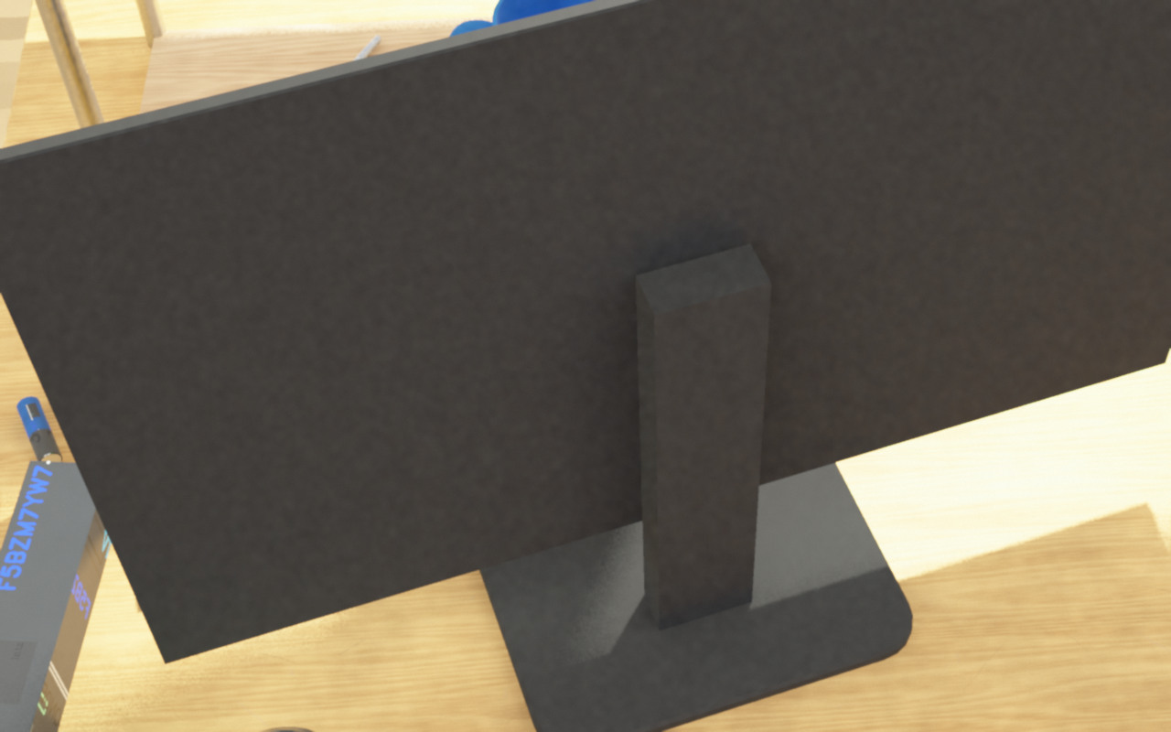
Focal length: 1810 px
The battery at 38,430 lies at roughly 43.5 inches from the camera.
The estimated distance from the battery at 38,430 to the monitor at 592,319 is 17.4 inches.
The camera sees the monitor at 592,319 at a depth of 32.5 inches.
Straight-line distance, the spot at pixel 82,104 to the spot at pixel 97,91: 7.1 inches.
